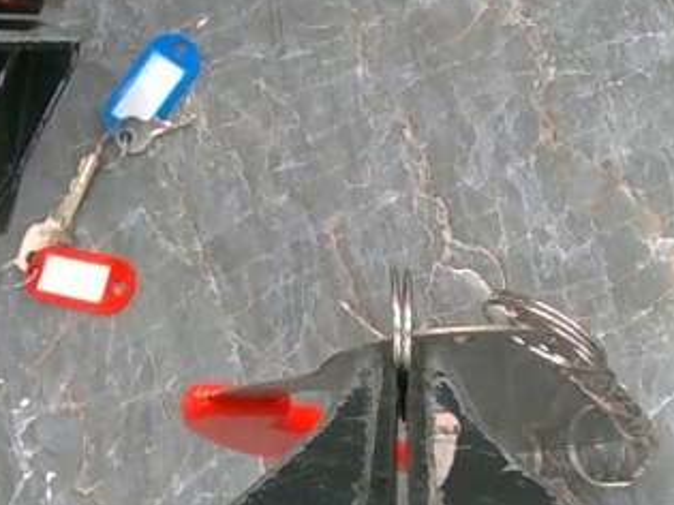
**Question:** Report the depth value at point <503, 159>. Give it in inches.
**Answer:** 12.4 in

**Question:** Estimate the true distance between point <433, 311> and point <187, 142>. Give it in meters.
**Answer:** 0.125 m

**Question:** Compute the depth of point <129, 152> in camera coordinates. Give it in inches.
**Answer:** 14.7 in

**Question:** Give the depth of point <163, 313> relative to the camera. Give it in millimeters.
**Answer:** 346 mm

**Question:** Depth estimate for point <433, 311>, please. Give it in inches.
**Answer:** 12.1 in

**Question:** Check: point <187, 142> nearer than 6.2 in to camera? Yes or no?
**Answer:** No

